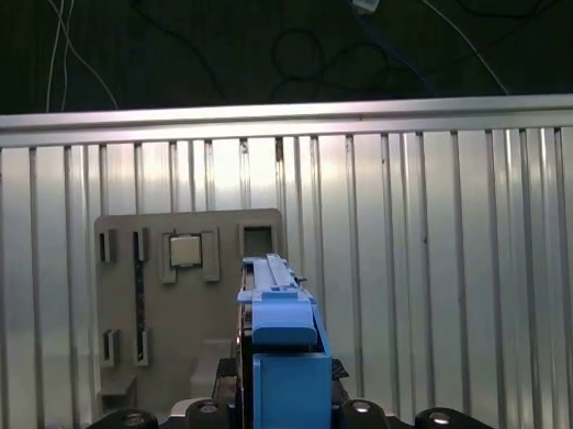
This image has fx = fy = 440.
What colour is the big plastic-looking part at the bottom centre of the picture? Blue
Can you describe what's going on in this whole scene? A gripper reaches in from the bottom edge over a silvery, grooved metal surface. Just left of it is a flat grey-beige holder with slots and a small square piece sitting in it. Beyond the metal surface it is dark, with a few loose cables visible.
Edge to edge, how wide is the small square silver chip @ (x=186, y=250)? 3.3 centimetres
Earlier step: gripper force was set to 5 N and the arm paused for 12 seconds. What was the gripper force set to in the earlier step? 5 N
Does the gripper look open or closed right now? It looks closed
